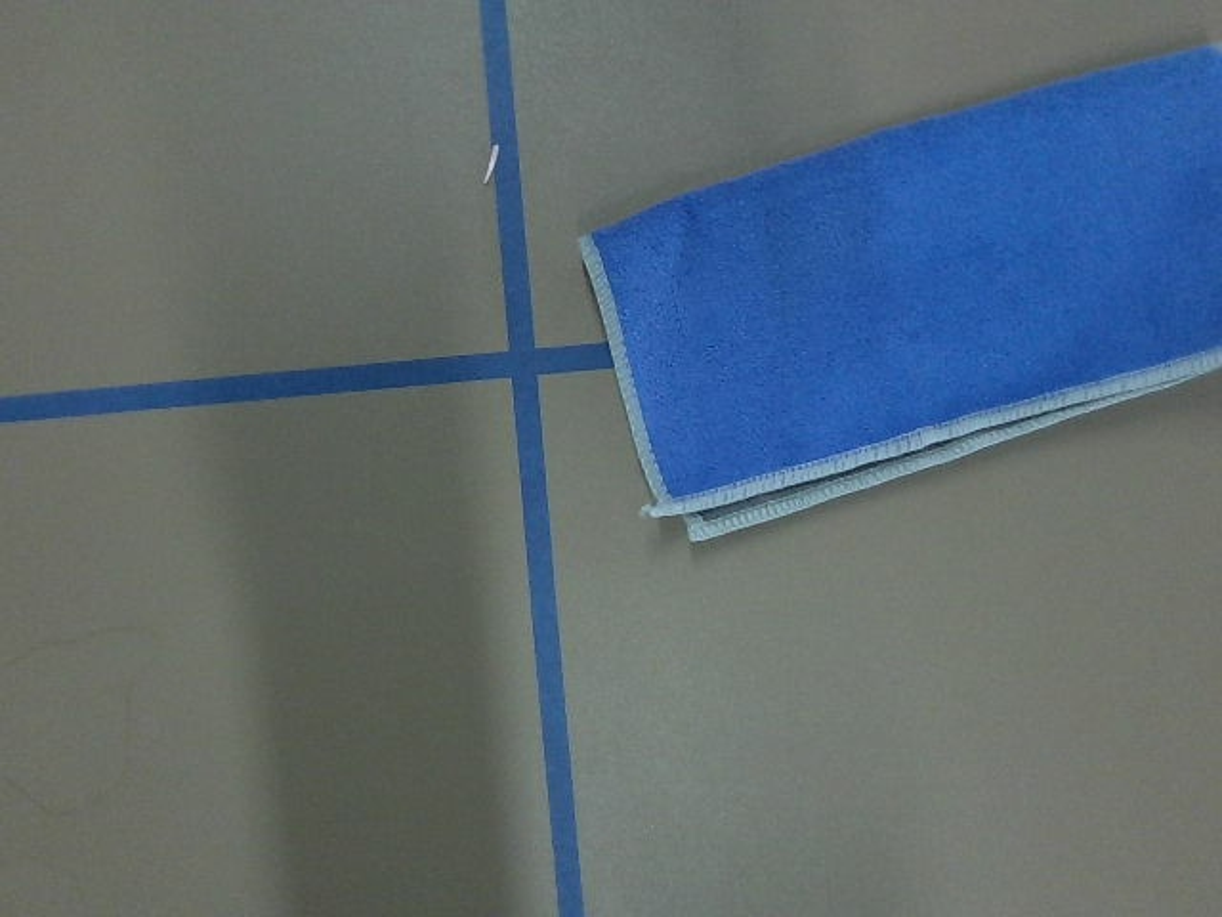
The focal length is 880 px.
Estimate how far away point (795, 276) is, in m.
0.32
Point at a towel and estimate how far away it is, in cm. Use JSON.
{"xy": [919, 287], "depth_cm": 32.5}
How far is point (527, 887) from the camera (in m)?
0.34
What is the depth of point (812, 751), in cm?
34.0
